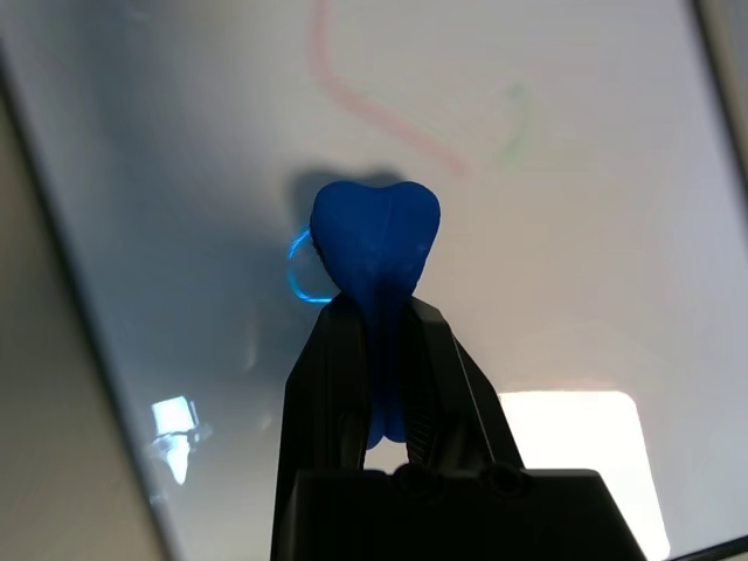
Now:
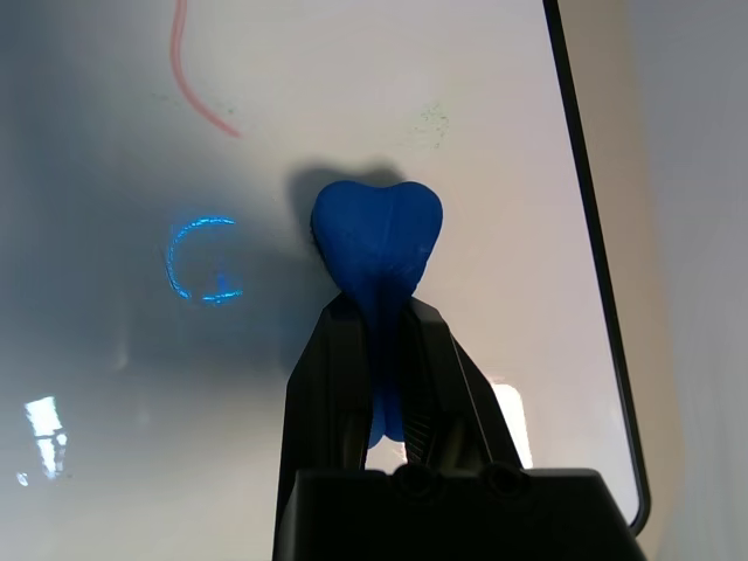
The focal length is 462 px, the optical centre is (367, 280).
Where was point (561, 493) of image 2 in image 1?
on the gripper
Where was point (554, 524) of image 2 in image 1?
on the gripper
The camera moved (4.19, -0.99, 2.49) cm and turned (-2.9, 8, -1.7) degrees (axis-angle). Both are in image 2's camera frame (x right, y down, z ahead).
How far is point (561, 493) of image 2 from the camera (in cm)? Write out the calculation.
In image 1: it moves with the camera, so can't triangulate
Depth ≈ 6.5 cm
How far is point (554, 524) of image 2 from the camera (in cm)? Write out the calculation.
In image 1: it moves with the camera, so can't triangulate
Depth ≈ 6.0 cm
